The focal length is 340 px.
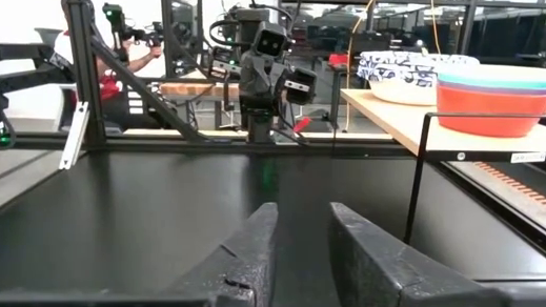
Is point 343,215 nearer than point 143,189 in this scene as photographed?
Yes

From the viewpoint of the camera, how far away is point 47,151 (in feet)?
2.438

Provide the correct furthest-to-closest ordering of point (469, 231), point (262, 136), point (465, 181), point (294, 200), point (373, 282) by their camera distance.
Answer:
1. point (262, 136)
2. point (465, 181)
3. point (294, 200)
4. point (469, 231)
5. point (373, 282)

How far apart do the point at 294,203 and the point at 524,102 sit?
31.1cm

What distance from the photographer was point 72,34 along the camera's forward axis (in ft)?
2.158

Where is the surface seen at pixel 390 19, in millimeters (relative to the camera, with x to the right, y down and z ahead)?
(1310, -1489, 3830)

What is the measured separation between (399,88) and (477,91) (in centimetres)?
16.5

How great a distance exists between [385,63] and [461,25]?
4207 millimetres

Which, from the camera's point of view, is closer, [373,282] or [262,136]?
[373,282]

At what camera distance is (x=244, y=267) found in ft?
0.215

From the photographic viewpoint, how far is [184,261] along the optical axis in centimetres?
38.0

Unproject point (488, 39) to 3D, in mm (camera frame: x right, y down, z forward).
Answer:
(2688, -1422, 4253)

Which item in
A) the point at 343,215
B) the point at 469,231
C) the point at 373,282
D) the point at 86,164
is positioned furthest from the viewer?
the point at 86,164

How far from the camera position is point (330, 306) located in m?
0.317

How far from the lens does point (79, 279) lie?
0.347 m

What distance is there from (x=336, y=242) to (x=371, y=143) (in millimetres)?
732

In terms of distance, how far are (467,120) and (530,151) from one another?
69mm

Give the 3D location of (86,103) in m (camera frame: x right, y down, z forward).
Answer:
(-0.382, -0.102, 0.707)

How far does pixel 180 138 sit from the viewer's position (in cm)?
78.5

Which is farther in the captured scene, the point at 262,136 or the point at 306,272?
the point at 262,136

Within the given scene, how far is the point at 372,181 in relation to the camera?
608 mm

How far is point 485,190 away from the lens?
551 millimetres

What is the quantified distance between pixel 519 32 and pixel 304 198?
487.8 centimetres
